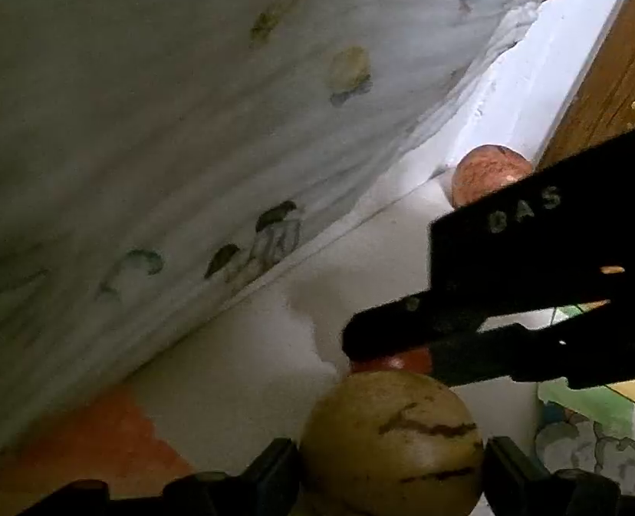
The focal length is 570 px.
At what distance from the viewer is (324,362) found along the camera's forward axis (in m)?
0.224

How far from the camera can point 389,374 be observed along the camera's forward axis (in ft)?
0.487

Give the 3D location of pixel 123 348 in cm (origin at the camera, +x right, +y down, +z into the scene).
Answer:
(-4.6, 2.0, 12.9)

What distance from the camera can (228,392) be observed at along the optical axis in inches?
7.56

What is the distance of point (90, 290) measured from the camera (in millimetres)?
105

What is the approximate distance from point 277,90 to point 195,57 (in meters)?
0.055

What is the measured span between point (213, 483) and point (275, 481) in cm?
1.9

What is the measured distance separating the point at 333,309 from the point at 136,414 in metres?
0.113

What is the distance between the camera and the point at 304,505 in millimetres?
165

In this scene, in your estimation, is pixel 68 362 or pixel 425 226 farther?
pixel 425 226

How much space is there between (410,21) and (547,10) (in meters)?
0.315

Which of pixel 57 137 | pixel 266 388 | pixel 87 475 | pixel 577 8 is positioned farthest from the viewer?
pixel 577 8

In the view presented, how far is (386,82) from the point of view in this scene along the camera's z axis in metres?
0.173

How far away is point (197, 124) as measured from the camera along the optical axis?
0.109 m

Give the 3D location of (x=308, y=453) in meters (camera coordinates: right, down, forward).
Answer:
(-0.003, 0.050, 0.142)

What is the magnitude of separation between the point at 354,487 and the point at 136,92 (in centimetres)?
10.3

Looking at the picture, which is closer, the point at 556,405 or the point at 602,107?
the point at 556,405

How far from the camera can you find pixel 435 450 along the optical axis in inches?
5.17

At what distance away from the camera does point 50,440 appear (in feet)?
0.436

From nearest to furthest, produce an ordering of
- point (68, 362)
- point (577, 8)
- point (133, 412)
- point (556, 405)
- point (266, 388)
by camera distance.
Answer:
1. point (68, 362)
2. point (133, 412)
3. point (266, 388)
4. point (556, 405)
5. point (577, 8)

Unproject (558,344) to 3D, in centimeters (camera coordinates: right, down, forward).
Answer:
(8.5, 3.0, 18.6)

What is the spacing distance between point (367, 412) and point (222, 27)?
95 millimetres
